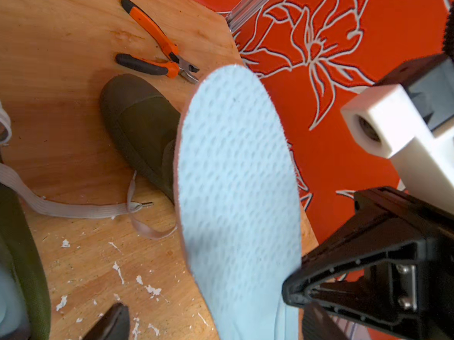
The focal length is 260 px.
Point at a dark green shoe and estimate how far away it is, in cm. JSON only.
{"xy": [139, 114], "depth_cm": 29.6}
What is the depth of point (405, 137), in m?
0.135
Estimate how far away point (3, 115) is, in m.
0.151
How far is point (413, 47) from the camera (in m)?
0.536
